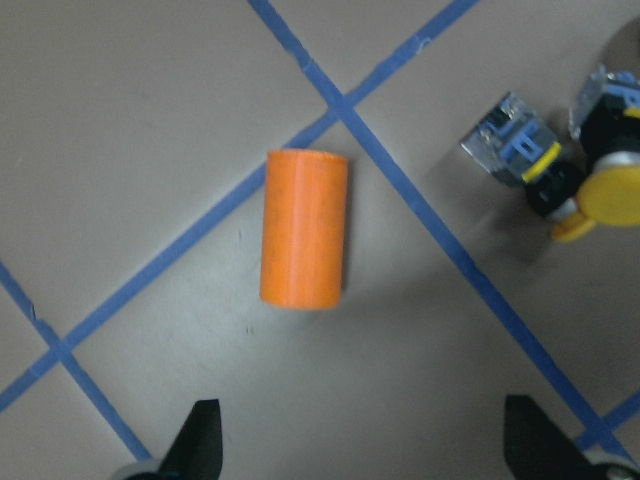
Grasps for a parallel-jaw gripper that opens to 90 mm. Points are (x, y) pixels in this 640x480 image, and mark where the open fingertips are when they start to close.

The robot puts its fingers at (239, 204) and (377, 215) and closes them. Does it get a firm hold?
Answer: Yes

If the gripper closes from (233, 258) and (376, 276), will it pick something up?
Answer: Yes

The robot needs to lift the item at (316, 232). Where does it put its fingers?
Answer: [[248, 225], [362, 233]]

